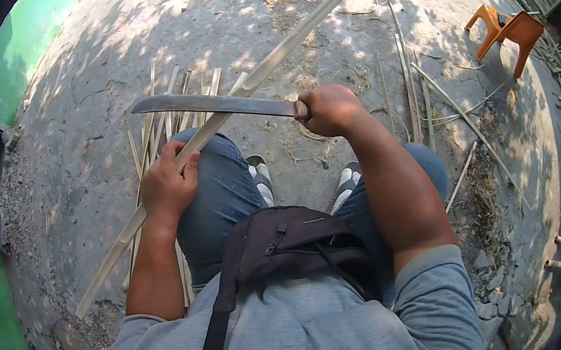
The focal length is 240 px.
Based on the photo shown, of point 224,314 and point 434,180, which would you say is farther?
point 434,180

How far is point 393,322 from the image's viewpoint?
0.729 ft

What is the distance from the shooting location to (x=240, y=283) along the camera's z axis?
25.3 centimetres

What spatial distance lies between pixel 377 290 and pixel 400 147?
0.24 meters

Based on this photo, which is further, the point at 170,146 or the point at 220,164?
the point at 220,164

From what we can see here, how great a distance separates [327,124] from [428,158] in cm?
19.0

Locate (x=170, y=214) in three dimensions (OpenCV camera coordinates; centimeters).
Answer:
(-16.9, 6.3, 34.0)

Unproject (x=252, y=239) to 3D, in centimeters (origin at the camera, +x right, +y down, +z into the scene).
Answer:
(-3.7, 9.0, 32.0)

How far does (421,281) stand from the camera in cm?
24.3

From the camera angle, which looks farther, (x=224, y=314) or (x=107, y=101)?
(x=107, y=101)

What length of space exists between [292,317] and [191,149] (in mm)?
294

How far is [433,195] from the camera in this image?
29.0 cm

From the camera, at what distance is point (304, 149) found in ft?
2.64

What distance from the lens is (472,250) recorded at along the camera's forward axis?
2.292 ft

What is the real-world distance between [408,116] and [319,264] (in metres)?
0.74

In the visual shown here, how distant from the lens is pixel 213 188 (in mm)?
396

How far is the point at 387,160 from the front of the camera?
0.31 m

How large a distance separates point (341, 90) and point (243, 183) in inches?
9.40

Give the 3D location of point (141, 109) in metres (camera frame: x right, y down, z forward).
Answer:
(-0.228, -0.105, 0.335)

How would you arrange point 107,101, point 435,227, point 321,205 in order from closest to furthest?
point 435,227 < point 321,205 < point 107,101

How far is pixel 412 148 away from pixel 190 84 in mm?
839

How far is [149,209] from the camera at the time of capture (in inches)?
13.40

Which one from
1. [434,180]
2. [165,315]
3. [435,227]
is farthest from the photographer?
[434,180]
